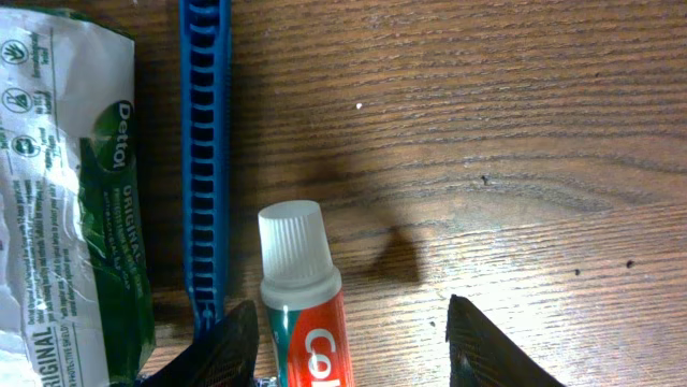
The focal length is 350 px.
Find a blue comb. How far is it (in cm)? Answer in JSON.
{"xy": [210, 32], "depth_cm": 8.3}
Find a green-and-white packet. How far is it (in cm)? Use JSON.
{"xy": [77, 334], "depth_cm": 7.7}
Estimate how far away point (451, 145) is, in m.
0.101
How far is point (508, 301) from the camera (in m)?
0.112
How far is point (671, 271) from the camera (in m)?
0.114
